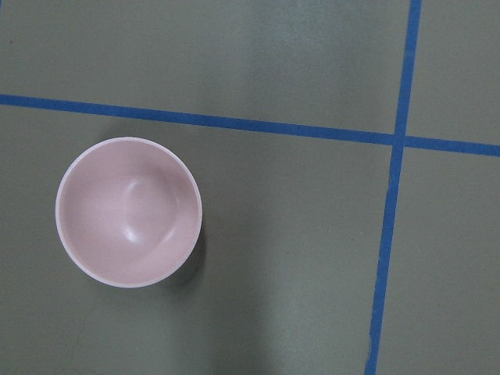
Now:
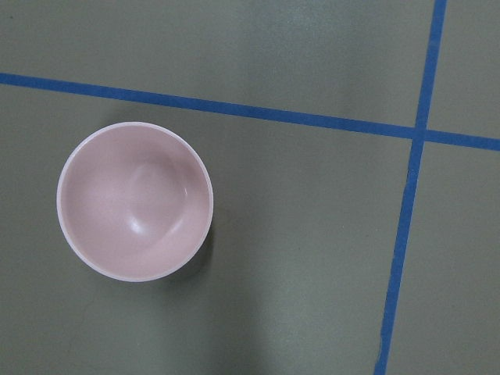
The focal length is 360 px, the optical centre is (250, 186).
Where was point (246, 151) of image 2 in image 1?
[235, 162]
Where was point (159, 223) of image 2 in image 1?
[154, 232]
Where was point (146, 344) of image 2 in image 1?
[144, 350]
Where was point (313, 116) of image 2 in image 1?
[298, 126]
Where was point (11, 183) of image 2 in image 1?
[12, 198]
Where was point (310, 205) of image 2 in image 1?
[297, 210]
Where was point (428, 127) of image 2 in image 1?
[407, 134]
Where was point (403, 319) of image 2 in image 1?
[391, 319]
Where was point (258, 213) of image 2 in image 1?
[249, 220]
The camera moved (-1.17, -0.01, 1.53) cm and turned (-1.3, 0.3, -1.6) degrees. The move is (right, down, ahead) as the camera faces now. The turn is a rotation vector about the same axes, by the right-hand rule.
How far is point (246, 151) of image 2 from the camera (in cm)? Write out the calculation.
Match in image 1: (235, 162)
Lens distortion: small
Without the rotation = (235, 162) rotated by (1.3, -0.3, 1.6) degrees = (234, 153)
Disparity in x = 234 − 246 = -12 px
Pixels from centre = 234 − 250 = -16 px
Depth = (focal length × move right − pixels from centre × move ahead) / disparity = (360 × (-1.17) − (-16) × 1.53) / (-12) = (-421.2 − (-24.48)) / (-12) = -396.72 / (-12) = 33.1 cm
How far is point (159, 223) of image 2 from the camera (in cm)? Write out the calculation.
Match in image 1: (154, 232)
Lens distortion: small
Without the rotation = (154, 232) rotated by (1.3, -0.3, 1.6) degrees = (151, 221)
Disparity in x = 151 − 159 = -8 px, too small to triangulate
Depth by eye ≈ 31.7 cm
